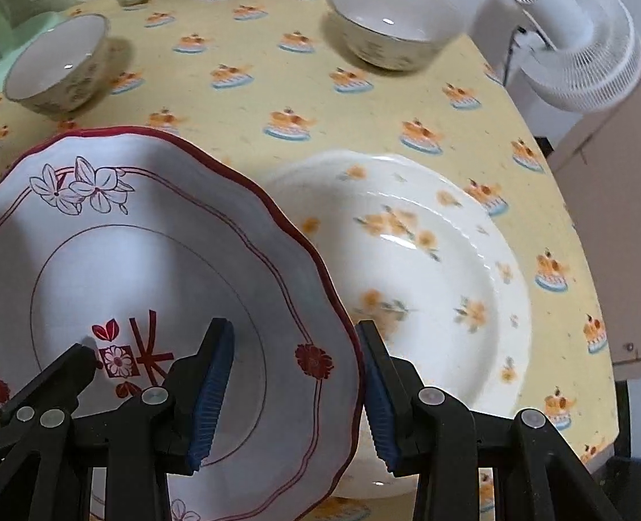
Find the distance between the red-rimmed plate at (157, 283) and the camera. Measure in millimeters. 119 mm
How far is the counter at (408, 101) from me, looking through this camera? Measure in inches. 11.7 in
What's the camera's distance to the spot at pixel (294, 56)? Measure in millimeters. 308 mm
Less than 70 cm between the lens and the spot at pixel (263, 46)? yes
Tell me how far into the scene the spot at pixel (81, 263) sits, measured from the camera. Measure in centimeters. 11.4 cm
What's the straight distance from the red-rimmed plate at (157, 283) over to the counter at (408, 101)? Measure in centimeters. 27.8 cm
